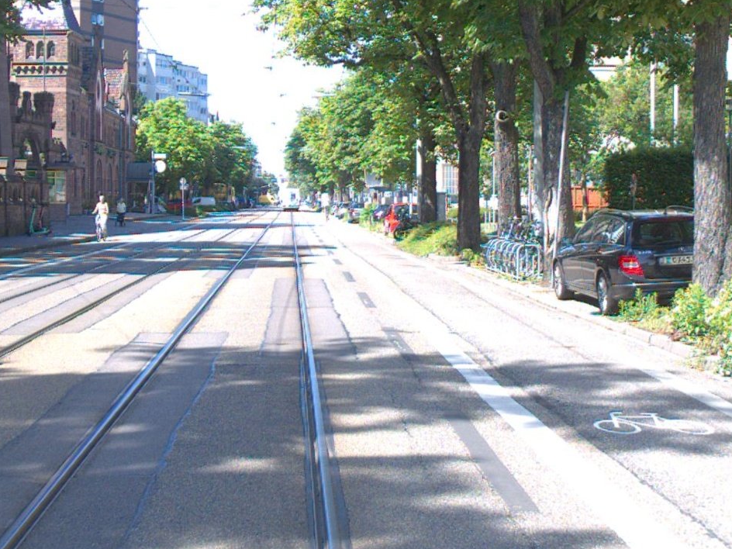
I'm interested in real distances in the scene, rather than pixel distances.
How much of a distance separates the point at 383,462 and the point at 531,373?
4.26 meters

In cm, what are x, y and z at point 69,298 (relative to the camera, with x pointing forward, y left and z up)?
(1909, 455, -34)

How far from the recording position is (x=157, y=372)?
11261 mm

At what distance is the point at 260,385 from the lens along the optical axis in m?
10.3

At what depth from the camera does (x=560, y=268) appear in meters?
21.2

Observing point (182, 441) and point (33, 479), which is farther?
point (182, 441)

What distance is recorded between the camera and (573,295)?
21.0 meters

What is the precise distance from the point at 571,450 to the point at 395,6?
97.4 ft

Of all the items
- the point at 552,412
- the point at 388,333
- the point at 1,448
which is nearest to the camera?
the point at 1,448

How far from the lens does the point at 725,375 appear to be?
11.6 meters

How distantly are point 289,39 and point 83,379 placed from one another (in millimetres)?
28501

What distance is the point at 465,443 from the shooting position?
26.2 feet

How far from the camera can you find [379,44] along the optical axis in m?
38.1

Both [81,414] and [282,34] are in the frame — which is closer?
[81,414]

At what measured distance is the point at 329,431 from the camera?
8359 millimetres

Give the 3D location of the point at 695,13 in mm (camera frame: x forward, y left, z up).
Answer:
(14299, -3770, 2837)

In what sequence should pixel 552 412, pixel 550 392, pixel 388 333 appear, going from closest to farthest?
pixel 552 412
pixel 550 392
pixel 388 333

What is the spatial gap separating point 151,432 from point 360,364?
3.62 meters

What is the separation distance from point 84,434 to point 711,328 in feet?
26.1

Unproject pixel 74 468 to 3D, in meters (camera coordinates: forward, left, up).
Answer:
(7.00, 1.63, -1.03)

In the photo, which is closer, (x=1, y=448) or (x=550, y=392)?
(x=1, y=448)

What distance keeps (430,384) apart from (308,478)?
3.58m

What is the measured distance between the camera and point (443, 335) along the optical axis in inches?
557
